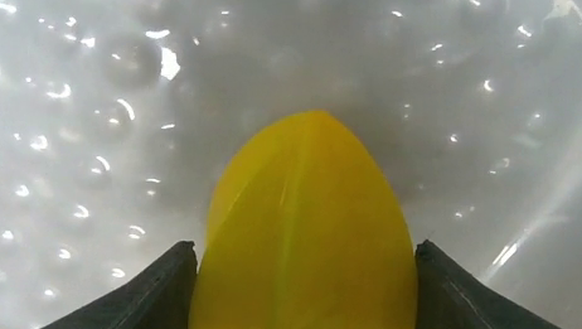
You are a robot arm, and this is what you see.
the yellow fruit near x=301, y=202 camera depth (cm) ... 11.8
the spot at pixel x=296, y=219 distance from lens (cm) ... 11.8
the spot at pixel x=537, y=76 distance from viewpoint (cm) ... 14.5
